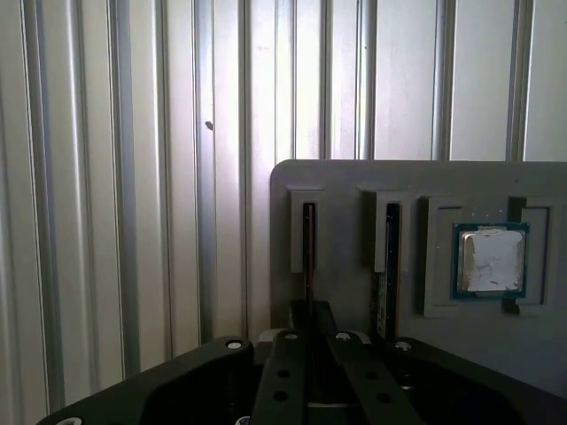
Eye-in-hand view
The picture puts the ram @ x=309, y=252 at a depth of 6.4 in.
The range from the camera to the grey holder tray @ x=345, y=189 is 6.6 in.
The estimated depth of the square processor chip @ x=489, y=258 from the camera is 6.4 in.
